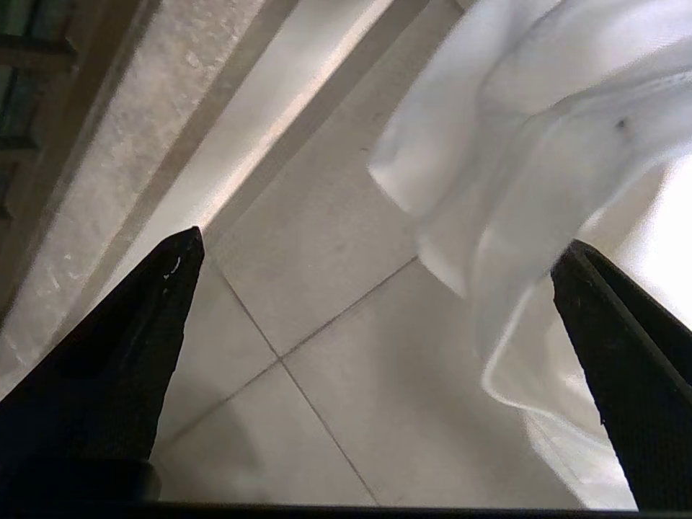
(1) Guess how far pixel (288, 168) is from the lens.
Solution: Estimated at 26.6 inches.
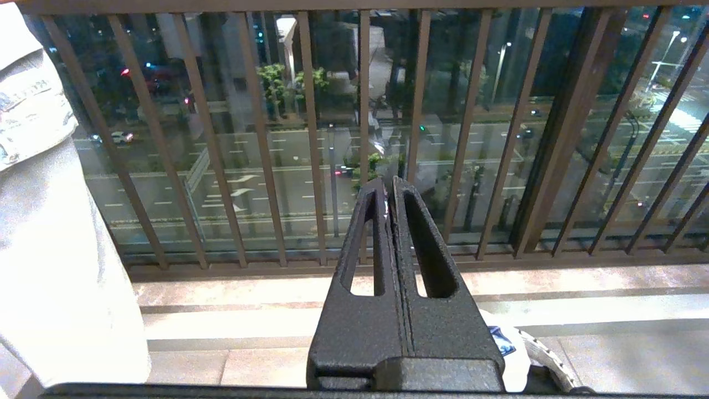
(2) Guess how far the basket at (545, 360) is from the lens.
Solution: Estimated at 35.0 inches.
